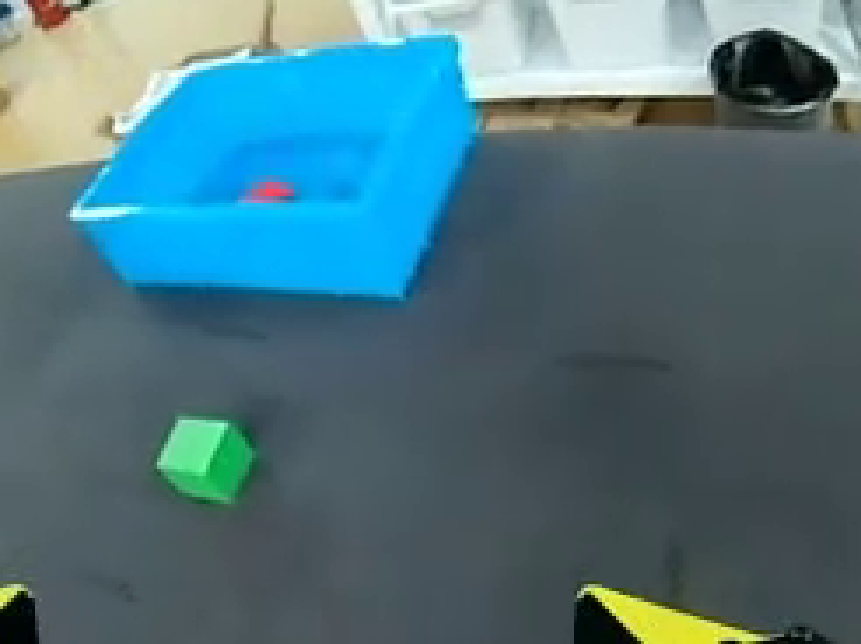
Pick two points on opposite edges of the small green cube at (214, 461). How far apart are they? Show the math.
Physical size ≈ 4.4 cm
Edge pixels: (165, 437), (246, 477)
Size in the image = sqrt((246 - 165)^2 + (477 - 437)^2) = 90 px
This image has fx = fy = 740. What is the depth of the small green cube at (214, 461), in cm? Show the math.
Distance = focal length * physical size / size in the image = 740 * 4.4 / 90 = 36.2 cm
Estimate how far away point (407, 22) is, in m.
1.53
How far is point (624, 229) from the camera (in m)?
0.37
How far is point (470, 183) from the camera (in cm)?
44.1
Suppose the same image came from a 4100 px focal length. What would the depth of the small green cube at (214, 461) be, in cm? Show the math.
Distance = focal length * physical size / size in the image = 4100 * 4.4 / 90 = 200.4 cm
